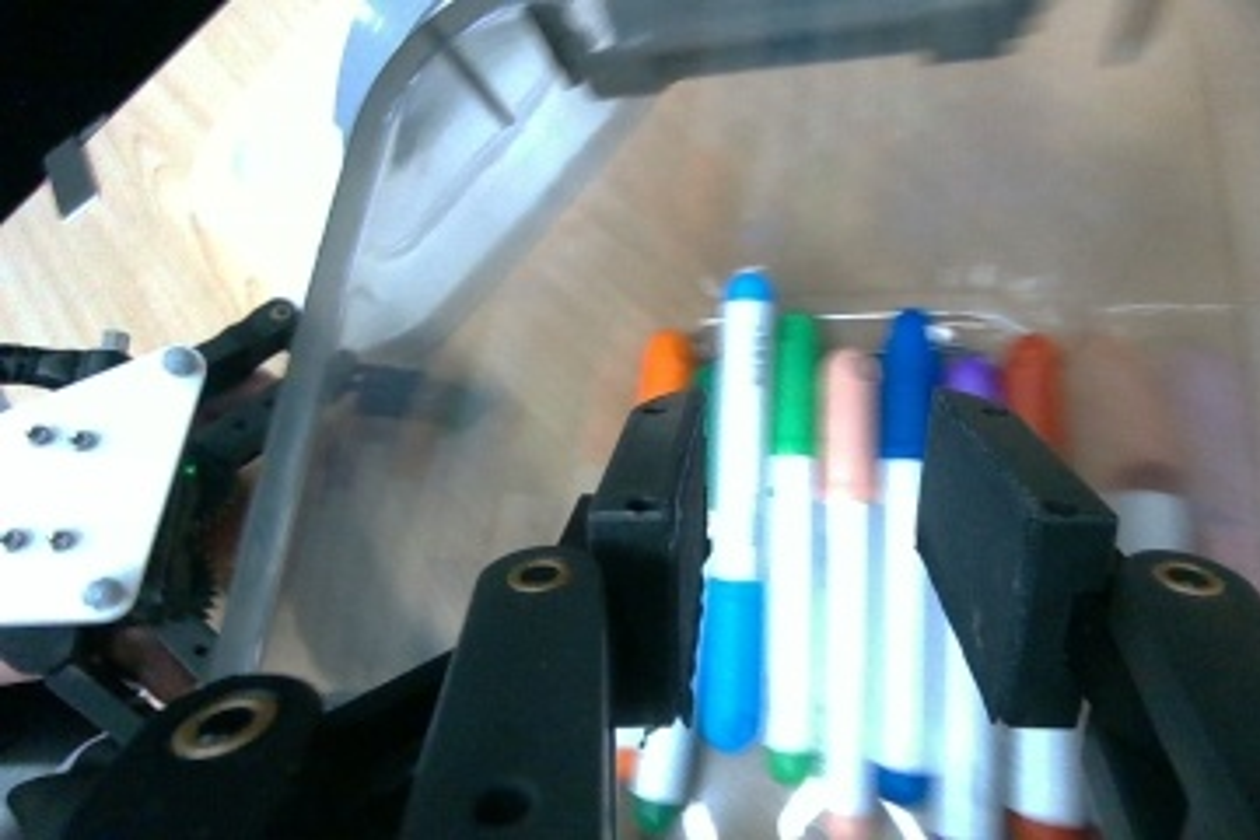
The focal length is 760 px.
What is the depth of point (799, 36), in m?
0.151
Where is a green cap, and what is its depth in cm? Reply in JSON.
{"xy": [796, 323], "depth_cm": 23.4}
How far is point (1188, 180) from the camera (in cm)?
23.5
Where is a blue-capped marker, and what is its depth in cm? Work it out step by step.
Pixel: (729, 680)
Edge pixels: (727, 750), (742, 271)
Apparent span = sqrt((742 - 727)^2 + (750 - 271)^2) = 479 px
True span: about 13.5 cm
Distance = focal length * true span / apparent span = 760 * 13.5 / 479 = 21.4 cm
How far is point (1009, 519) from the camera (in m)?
0.079
